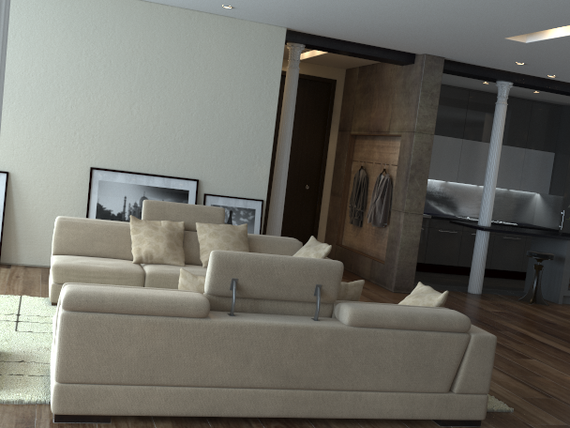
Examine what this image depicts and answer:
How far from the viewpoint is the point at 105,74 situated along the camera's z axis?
30.4ft

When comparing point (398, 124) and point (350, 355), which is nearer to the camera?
point (350, 355)

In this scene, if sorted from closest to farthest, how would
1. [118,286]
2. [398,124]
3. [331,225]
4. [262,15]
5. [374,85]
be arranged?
[118,286], [262,15], [398,124], [374,85], [331,225]

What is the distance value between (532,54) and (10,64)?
5.61 metres

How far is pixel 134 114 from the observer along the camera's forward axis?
9.40 metres

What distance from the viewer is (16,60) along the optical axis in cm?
903

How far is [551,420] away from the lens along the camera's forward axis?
17.7 feet

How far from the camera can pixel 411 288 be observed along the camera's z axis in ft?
34.4

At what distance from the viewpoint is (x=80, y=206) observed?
30.6 feet

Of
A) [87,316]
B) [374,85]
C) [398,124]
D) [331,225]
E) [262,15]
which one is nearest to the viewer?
[87,316]

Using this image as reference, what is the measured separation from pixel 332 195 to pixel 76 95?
16.3 feet

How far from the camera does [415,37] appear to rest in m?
9.12

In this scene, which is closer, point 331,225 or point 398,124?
point 398,124

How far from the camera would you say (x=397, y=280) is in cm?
1043

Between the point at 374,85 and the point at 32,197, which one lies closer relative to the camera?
the point at 32,197

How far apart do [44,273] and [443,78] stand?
6.61 meters

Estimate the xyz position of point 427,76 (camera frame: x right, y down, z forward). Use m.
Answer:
(1.76, -1.70, 10.27)

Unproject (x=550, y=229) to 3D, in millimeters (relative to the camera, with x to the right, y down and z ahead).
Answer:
(4425, 252, 13543)

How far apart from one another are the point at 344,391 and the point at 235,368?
67 cm

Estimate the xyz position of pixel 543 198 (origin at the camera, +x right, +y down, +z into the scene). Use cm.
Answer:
(448, -27, 1414)

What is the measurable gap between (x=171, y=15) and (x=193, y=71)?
644 millimetres

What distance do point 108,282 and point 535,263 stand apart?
270 inches

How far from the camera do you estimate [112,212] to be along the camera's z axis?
30.6 ft
